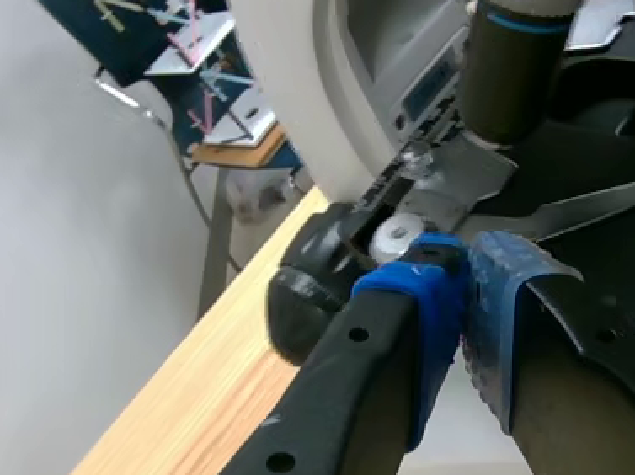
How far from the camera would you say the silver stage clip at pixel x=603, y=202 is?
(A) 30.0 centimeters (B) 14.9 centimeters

(B) 14.9 centimeters

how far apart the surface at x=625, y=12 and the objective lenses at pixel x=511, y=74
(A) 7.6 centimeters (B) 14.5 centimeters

(A) 7.6 centimeters

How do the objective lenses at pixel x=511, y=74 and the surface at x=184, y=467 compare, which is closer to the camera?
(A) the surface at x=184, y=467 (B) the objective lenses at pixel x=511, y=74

(B) the objective lenses at pixel x=511, y=74

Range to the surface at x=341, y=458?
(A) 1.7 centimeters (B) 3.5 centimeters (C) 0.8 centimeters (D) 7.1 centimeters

(D) 7.1 centimeters

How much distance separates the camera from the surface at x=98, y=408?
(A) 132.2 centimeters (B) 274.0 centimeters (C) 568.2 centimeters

(A) 132.2 centimeters

